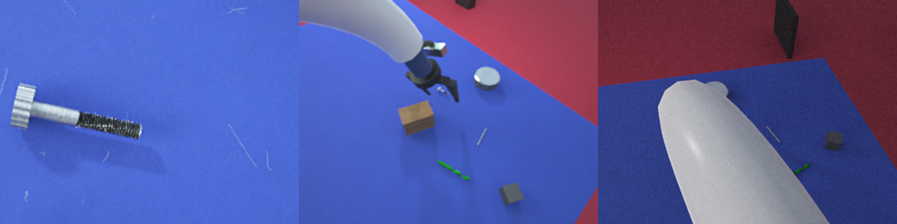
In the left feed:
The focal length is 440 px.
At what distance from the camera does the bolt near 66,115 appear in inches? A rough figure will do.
~6 in
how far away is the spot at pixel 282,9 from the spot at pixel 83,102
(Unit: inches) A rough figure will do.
~3 in
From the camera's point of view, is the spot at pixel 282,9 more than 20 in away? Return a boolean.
false
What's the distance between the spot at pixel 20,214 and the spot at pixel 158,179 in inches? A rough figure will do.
~2 in
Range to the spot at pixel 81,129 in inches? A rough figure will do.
~6 in
